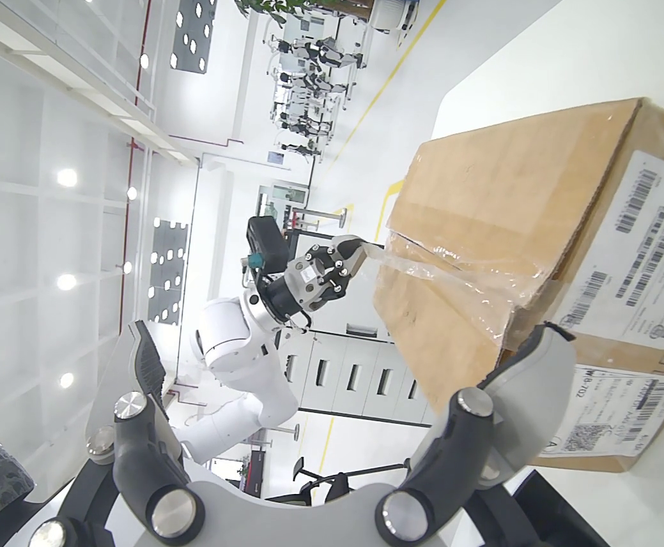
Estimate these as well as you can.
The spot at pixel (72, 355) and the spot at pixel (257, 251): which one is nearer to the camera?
The spot at pixel (257, 251), by the look of it.
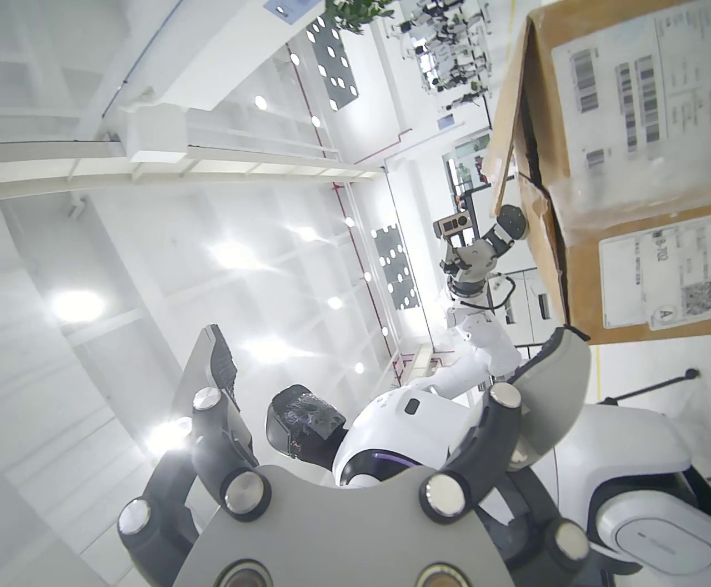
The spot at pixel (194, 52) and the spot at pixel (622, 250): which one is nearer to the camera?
The spot at pixel (622, 250), by the look of it.
